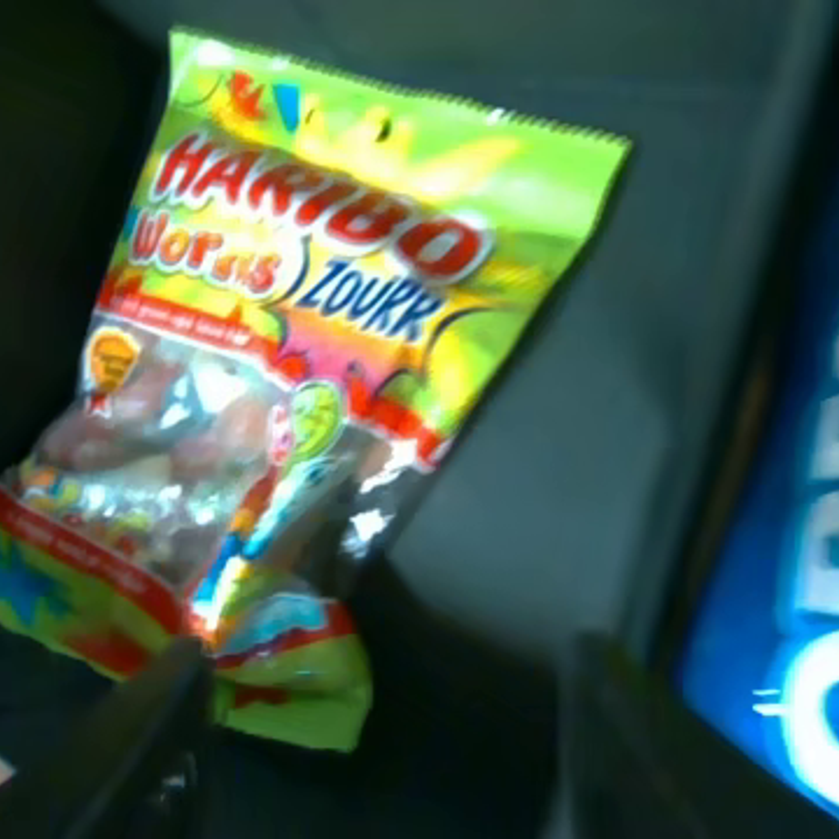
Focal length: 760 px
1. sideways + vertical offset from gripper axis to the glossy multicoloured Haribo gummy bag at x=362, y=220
0.2 inches left, 1.4 inches up
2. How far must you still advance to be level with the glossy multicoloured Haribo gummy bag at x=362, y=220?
around 4.9 inches
